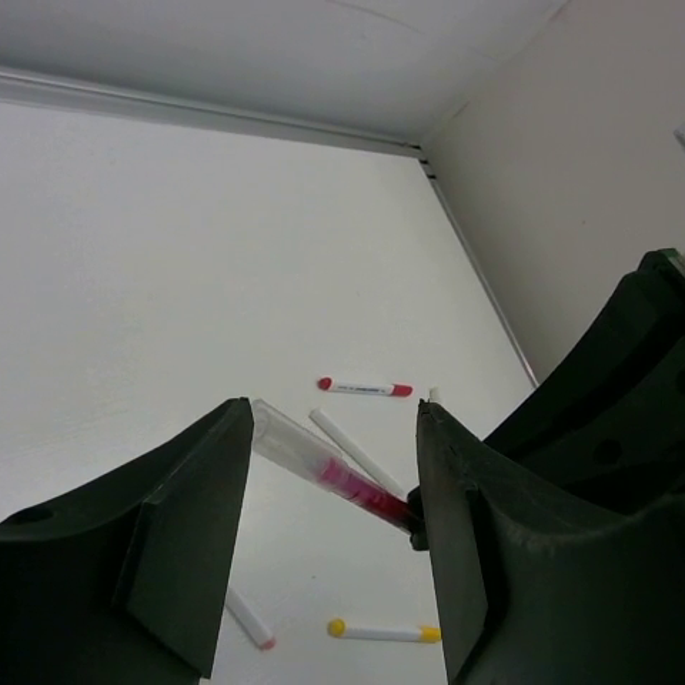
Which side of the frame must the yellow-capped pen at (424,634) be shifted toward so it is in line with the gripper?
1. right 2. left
2

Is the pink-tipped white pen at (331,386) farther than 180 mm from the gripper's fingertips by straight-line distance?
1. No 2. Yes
2

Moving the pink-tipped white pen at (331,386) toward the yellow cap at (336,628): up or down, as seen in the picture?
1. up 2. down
2

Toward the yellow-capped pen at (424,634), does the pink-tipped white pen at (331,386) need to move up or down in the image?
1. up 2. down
2

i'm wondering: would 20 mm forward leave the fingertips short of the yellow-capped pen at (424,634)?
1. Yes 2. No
1

